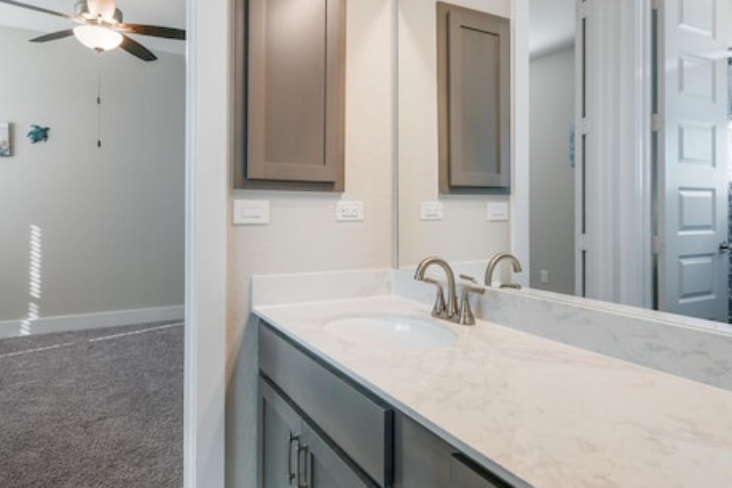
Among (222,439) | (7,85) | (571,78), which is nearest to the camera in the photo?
(571,78)

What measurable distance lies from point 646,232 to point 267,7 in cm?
135

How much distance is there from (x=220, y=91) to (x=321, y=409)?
105cm

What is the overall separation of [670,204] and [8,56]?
4.72 meters

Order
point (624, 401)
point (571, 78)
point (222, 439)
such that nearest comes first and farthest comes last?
point (624, 401), point (571, 78), point (222, 439)

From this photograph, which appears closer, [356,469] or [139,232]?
[356,469]

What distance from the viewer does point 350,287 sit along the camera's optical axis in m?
1.79

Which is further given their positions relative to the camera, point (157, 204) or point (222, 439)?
point (157, 204)

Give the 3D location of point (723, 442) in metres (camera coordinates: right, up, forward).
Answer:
(0.53, -0.30, 0.74)

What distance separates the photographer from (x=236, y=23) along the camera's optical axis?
4.87 ft

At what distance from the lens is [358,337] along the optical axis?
1524 millimetres

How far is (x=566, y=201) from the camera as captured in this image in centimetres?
131

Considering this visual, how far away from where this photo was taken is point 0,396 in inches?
105

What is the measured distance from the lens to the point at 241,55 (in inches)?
58.8

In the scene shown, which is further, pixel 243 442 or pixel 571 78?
pixel 243 442

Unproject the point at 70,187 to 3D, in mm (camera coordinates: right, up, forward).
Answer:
(-2706, 519, 3865)

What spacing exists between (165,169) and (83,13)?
1.94 m

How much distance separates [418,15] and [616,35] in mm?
819

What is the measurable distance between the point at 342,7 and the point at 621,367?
148 cm

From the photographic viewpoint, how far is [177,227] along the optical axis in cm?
446

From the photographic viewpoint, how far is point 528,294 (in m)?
1.37

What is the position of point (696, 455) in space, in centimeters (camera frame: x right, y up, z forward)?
(46, -30, 70)

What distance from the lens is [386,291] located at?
1874mm
